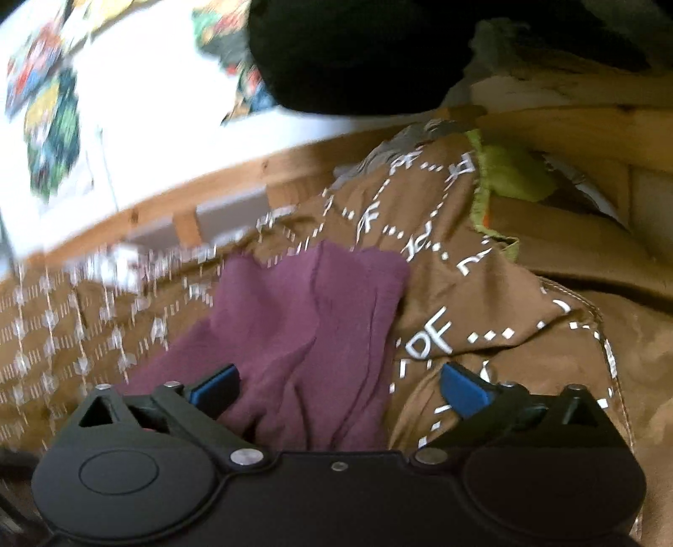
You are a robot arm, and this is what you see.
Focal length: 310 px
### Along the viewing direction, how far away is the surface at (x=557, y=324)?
around 13.5 centimeters

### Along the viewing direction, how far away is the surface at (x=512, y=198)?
around 24.1 centimeters

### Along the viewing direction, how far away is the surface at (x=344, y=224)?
around 31.3 centimeters

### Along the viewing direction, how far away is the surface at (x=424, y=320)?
around 19.0 centimeters

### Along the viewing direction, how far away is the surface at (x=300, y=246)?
around 34.7 centimeters

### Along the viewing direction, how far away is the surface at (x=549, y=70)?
around 20.7 centimeters

